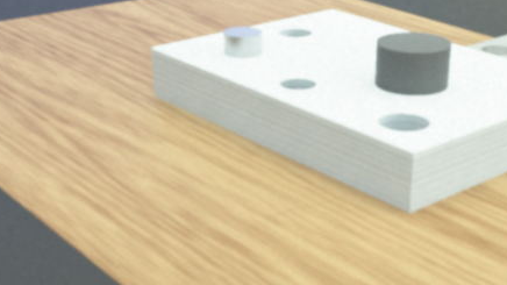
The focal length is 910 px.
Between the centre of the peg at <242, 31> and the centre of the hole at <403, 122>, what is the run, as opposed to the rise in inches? 4.5 inches
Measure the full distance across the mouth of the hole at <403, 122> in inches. 0.8 inches
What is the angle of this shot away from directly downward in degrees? 68°
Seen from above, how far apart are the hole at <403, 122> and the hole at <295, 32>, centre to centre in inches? 5.4 inches
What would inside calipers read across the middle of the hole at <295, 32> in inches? 0.7 inches
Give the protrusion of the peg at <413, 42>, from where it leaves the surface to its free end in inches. 0.7 inches
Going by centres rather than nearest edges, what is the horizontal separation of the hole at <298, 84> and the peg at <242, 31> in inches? 2.1 inches
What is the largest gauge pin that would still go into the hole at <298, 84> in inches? 0.7 inches
